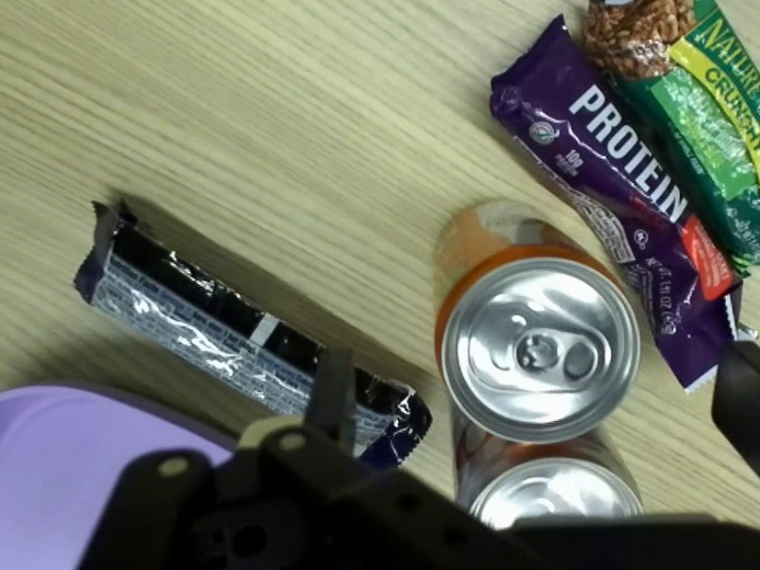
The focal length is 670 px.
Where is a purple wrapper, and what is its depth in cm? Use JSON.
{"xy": [556, 108], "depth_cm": 23.8}
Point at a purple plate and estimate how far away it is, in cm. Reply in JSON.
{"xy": [29, 458], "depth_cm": 30.7}
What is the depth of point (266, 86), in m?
0.264
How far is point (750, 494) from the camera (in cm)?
30.9
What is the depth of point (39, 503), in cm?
31.4
